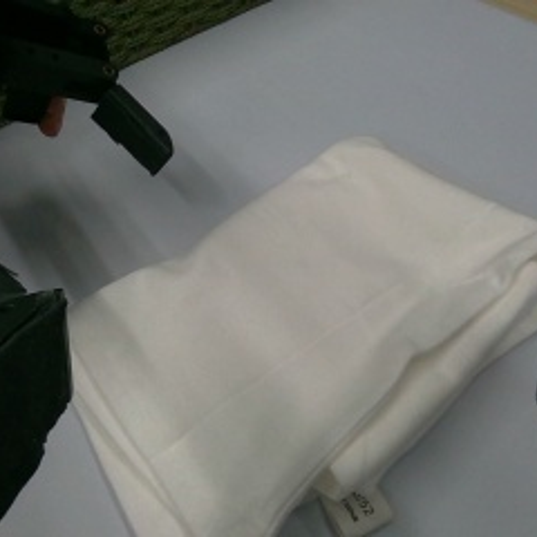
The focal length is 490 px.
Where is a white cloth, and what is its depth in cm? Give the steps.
Position in the image: (276, 352)
Edges: (103, 467), (515, 214)
Apparent size = √((515 − 103)² + (467 − 214)²) = 483 px
Actual size ≈ 20.7 cm
Distance = focal length × actual size ÷ apparent size = 490 × 20.7 ÷ 483 = 21.0 cm
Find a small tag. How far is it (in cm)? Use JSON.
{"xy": [361, 513], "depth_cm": 18.2}
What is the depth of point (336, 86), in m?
0.345
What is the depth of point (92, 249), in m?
0.277
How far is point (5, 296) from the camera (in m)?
0.169
